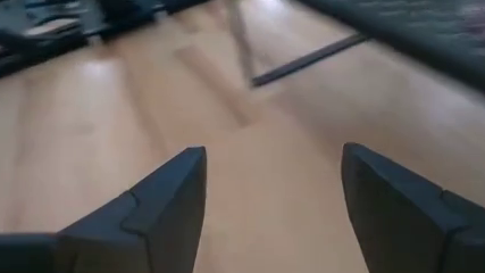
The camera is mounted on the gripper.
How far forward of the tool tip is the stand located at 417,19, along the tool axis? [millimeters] approx. 69 mm
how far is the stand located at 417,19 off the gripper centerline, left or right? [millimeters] right: 67 mm
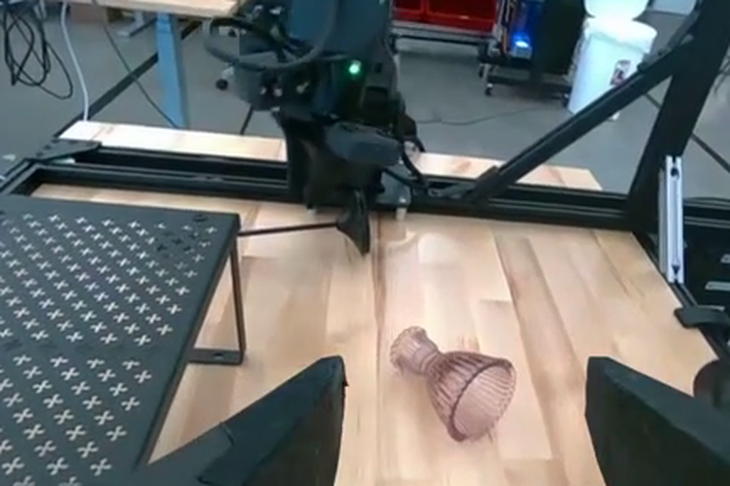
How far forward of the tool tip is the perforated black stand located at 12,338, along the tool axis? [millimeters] approx. 133 mm
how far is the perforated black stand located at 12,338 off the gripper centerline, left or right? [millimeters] left: 201 mm
